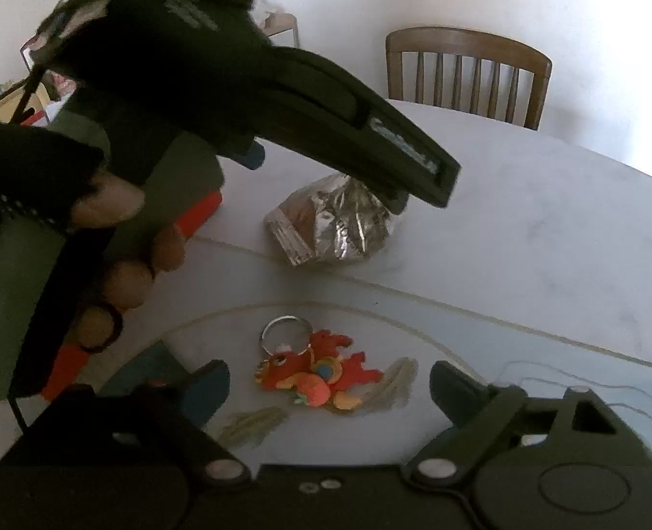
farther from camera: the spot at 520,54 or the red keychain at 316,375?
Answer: The spot at 520,54
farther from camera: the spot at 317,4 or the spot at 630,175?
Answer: The spot at 317,4
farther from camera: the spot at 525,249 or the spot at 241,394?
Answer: The spot at 525,249
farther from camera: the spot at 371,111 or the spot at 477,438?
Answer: The spot at 371,111
